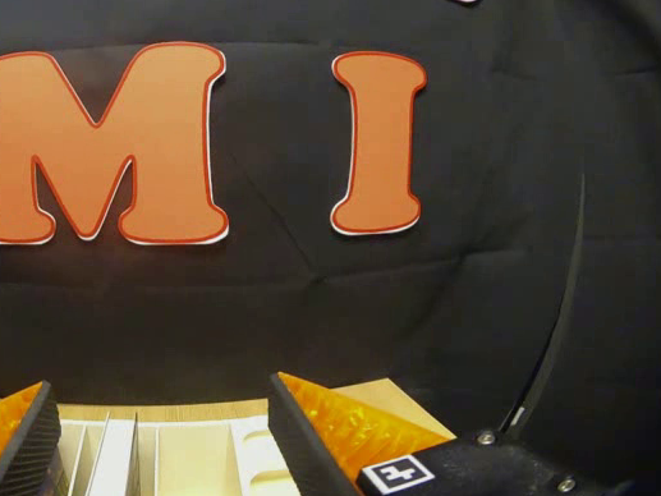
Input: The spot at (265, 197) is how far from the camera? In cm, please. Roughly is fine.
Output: ~56 cm
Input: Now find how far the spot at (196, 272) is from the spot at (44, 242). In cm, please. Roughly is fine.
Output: ~23 cm
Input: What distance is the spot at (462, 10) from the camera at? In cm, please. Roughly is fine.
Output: ~63 cm
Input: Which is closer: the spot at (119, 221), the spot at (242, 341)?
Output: the spot at (119, 221)
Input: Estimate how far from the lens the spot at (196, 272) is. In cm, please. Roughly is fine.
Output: ~56 cm
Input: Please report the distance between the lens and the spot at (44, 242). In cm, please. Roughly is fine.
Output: ~46 cm
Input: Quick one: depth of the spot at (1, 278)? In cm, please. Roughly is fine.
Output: ~46 cm
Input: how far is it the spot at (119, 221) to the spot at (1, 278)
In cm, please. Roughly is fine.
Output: ~22 cm
